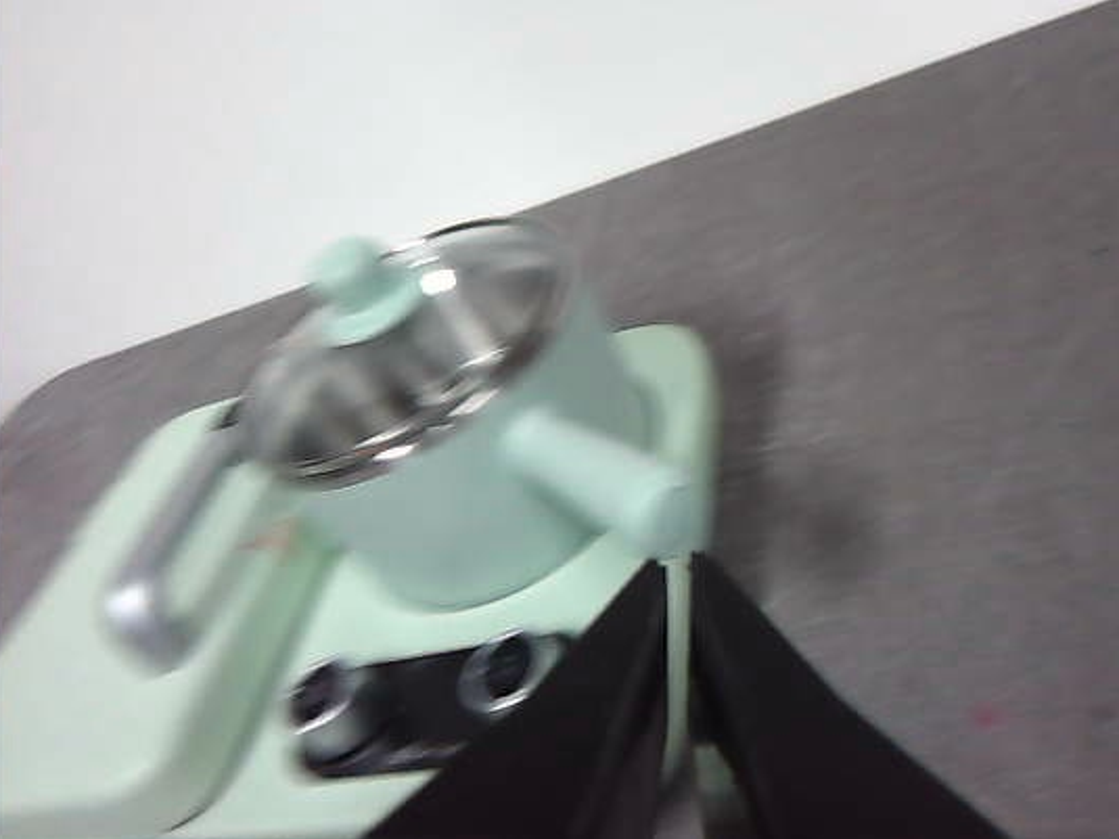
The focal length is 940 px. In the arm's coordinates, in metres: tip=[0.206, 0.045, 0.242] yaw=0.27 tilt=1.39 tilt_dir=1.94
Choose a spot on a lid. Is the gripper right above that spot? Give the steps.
Lid: at (417, 329)
Going straight down, the gripper lands: below the picture
Error right in the picture ≈ -0.147 m
Error up in the picture ≈ 0.250 m
Picture right, in the arm's axes = (cos(yaw), sin(yaw)) = (cos(0.27), sin(0.27)) = (0.964, 0.267)
Picture up, in the arm's axes = (-sin(yaw), cos(yaw)) = (-0.267, 0.964)
Move = error right · picture right + error up · picture up = -0.147 · (0.964, 0.267) + 0.250 · (-0.267, 0.964) = (-0.208, 0.202) m
Goal = tip + move = (0.206, 0.045) + (-0.208, 0.202) = (-0.002, 0.247) m
Length of the move = √((-0.208)² + 0.202²) = 0.290 m
Lined up (within 0.02 m)? 0.290 ≥ 0.02, so no
